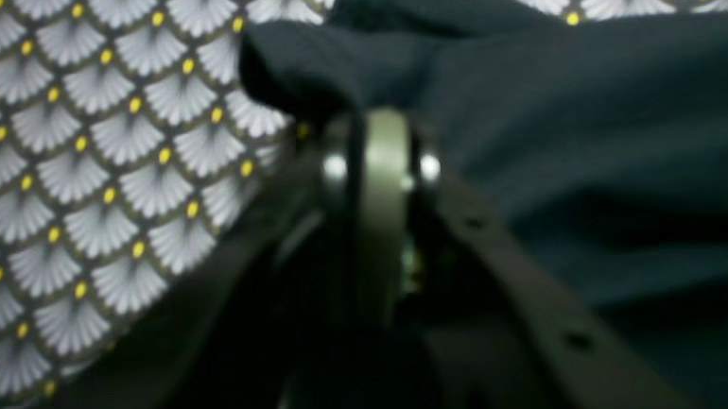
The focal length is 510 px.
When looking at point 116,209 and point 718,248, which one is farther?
point 116,209

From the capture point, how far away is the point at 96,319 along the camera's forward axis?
21.1 centimetres

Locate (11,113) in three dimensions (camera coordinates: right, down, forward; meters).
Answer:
(-0.156, -0.040, 0.225)

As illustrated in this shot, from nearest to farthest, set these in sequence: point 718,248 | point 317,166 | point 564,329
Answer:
point 564,329, point 317,166, point 718,248

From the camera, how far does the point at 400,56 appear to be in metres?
0.182

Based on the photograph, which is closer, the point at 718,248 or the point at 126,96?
the point at 718,248

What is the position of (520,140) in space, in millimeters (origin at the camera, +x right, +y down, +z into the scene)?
(53, -22, 171)

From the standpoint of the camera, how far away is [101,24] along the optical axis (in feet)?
0.737

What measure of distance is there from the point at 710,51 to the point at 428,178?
125 millimetres

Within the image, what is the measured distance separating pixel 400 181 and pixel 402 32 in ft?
0.355

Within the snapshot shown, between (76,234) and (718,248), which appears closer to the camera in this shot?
(718,248)

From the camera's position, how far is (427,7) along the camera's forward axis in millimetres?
186

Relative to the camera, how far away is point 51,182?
0.219 metres

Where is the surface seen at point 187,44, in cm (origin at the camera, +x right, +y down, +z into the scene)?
(-7.6, -6.9, 21.8)

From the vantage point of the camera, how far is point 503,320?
7.5cm

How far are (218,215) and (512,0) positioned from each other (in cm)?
14.1

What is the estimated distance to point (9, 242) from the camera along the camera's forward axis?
219 millimetres

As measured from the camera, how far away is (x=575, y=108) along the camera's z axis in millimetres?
169

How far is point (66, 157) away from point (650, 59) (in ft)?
0.754

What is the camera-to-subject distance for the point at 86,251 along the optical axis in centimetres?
21.5

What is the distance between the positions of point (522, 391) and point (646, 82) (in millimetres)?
139

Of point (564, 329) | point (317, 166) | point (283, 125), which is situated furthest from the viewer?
point (283, 125)

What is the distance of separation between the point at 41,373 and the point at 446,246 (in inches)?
7.85
